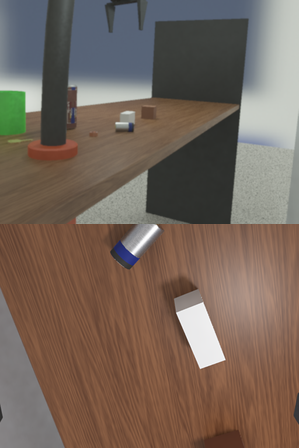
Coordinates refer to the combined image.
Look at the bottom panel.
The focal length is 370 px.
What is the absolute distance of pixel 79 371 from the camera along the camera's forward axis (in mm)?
434

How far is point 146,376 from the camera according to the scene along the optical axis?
43.6cm

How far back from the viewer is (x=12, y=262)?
0.379 metres

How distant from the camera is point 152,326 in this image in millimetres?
408

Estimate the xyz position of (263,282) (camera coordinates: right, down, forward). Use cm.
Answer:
(11.8, -5.5, 38.6)

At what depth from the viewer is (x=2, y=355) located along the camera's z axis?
1.084 metres

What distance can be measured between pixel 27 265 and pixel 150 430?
9.75 inches

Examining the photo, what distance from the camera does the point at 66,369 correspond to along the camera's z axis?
0.433 meters

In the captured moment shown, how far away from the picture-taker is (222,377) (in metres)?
0.436

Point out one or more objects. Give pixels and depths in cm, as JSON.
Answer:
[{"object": "block", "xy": [198, 329], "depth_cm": 36.5}, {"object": "battery", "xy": [135, 244], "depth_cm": 34.4}]

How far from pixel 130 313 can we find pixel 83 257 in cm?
7.7

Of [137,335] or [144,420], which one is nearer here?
[137,335]

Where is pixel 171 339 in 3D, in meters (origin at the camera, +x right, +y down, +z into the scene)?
(0.024, 0.003, 0.415)

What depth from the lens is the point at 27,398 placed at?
1.193 metres

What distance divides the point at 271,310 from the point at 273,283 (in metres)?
0.030

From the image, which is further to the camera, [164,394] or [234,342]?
[164,394]

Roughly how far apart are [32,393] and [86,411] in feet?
2.775
